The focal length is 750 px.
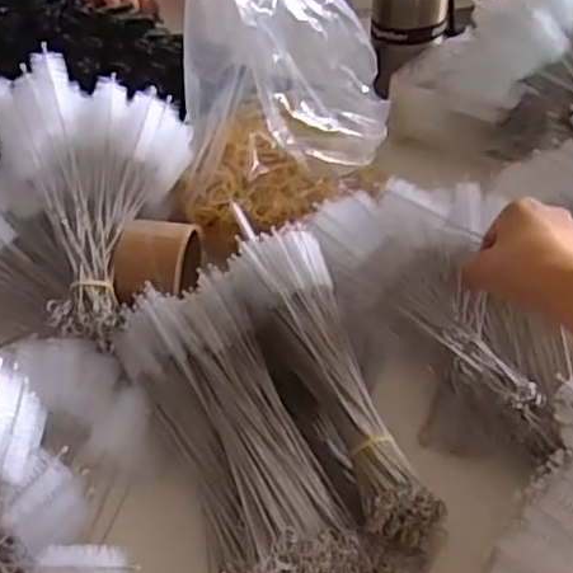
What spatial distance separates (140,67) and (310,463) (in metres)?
0.404

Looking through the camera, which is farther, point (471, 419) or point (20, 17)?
point (20, 17)

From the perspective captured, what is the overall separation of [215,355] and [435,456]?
16.6 centimetres

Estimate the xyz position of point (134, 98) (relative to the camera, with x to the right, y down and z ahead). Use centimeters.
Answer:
(-12.0, -14.8, 58.1)

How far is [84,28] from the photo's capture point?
0.651 m

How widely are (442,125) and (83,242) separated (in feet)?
1.246

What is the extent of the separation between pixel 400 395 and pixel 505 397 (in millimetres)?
75

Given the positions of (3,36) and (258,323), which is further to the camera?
(3,36)

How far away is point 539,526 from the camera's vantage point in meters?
0.400

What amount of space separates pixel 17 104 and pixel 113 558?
1.100 ft

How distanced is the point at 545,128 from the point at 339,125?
0.772 ft

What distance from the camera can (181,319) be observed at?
0.497 metres

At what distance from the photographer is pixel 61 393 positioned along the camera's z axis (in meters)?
0.500

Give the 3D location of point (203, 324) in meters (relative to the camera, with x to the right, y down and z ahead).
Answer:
(-0.055, 0.025, 0.494)

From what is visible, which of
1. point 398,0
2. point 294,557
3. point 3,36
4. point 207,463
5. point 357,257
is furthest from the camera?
point 398,0

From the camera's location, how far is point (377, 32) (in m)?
0.769

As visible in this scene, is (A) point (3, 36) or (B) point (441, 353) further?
(A) point (3, 36)

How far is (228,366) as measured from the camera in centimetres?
48.1

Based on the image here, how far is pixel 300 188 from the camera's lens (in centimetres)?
62.3

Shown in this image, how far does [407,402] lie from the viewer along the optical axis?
530 mm

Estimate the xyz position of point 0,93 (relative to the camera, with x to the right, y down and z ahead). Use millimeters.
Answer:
(-213, -144, 548)

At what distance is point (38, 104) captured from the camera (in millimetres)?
543

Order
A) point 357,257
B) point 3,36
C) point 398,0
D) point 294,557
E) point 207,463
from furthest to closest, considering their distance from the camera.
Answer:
point 398,0
point 3,36
point 357,257
point 207,463
point 294,557
